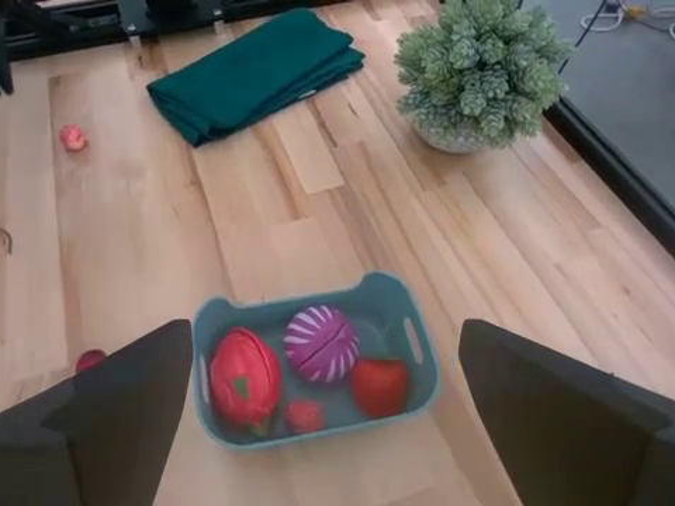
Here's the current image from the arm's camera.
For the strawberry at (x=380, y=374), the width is 38 mm.
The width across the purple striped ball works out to 53 mm.
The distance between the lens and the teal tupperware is 346 mm.
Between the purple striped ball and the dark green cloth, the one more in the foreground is the purple striped ball.
